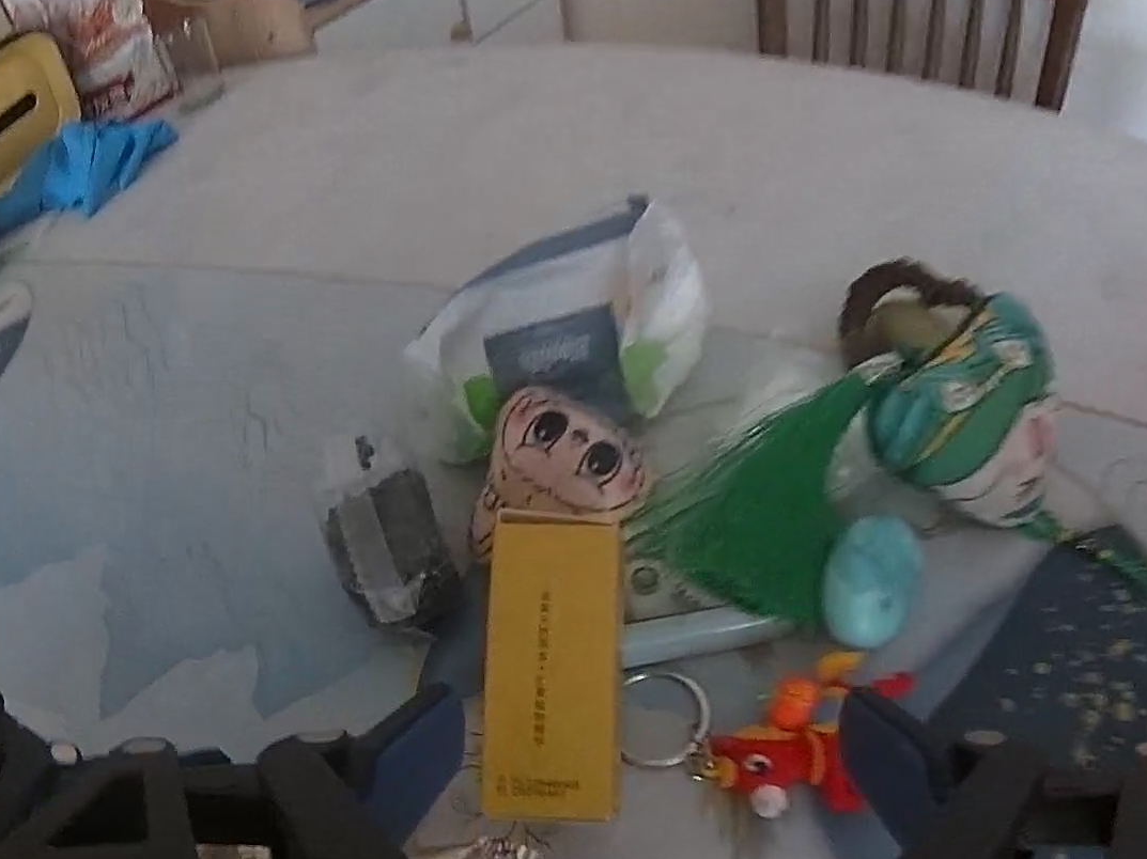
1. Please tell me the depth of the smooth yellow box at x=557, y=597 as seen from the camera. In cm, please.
about 19.6 centimetres
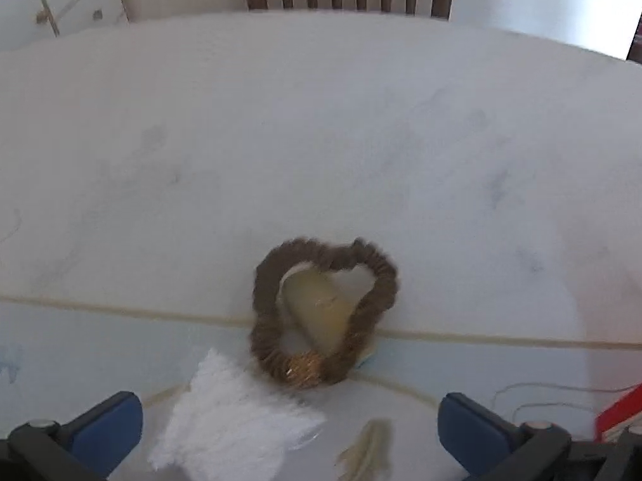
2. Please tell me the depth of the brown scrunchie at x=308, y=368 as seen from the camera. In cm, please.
about 18.7 centimetres
